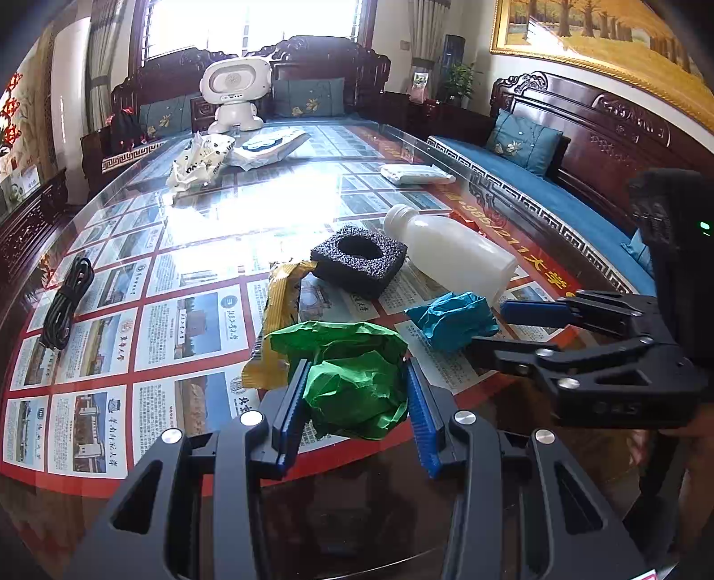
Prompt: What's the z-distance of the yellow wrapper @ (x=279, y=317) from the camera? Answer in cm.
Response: 16.4 cm

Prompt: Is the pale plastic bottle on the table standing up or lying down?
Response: It is lying on its side.

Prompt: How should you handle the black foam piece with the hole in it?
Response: Grip it gently by its outer sides, since squeezing foam too hard could crush or tear it.

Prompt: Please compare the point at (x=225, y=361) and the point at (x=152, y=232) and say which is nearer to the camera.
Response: The point at (x=225, y=361)

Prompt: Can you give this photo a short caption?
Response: Gripper tidying a cluttered living room table

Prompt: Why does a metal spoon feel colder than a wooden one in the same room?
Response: Metal conducts heat away from your skin faster than wood does, so it feels colder even at the same temperature.

